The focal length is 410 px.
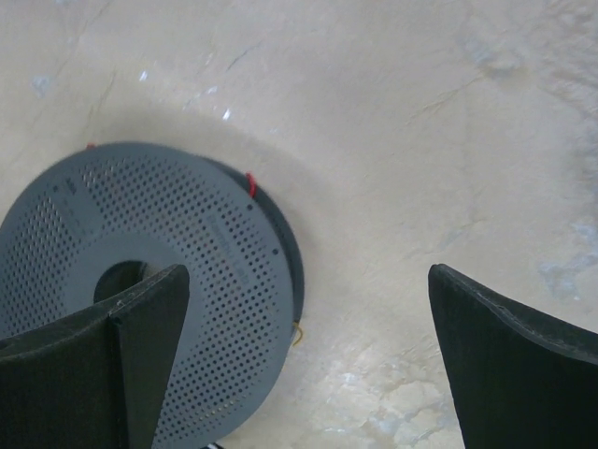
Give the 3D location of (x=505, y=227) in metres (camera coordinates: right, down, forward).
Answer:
(0.149, 0.002, 0.287)

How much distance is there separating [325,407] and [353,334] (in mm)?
62

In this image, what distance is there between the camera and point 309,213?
30.3cm

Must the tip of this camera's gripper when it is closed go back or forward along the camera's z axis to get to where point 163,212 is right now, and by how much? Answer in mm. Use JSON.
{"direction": "forward", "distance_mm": 96}

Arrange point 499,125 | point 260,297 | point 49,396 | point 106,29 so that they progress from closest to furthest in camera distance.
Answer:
point 49,396, point 260,297, point 499,125, point 106,29

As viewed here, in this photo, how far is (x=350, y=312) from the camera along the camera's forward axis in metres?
0.304

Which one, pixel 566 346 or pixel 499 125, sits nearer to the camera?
pixel 566 346

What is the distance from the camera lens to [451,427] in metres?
0.299

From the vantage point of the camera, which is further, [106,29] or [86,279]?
[106,29]

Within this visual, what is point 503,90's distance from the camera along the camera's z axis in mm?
281

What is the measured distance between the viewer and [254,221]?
0.784ft

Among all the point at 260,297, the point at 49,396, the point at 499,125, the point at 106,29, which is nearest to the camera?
the point at 49,396

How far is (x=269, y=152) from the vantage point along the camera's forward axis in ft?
0.998

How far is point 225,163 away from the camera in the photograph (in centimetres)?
30.8

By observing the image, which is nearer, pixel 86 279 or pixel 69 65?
pixel 86 279

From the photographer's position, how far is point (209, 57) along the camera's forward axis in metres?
0.305

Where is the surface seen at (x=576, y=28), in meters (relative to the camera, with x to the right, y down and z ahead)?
(0.192, -0.135, 0.273)

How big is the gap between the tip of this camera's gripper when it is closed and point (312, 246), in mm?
155

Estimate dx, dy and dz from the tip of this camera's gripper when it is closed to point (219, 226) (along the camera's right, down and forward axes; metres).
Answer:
(-0.050, -0.016, 0.092)

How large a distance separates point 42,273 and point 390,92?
0.261 metres

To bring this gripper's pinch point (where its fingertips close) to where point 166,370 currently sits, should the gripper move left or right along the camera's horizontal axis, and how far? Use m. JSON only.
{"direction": "left", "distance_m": 0.045}

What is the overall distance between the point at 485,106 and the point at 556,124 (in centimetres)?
5.1

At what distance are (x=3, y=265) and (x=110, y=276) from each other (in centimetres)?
6.9

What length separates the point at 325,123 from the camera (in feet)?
0.977

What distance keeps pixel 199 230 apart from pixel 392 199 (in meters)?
0.140

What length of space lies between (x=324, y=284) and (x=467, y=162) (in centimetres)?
13.7

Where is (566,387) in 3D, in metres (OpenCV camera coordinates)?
(0.046, 0.028, 0.067)
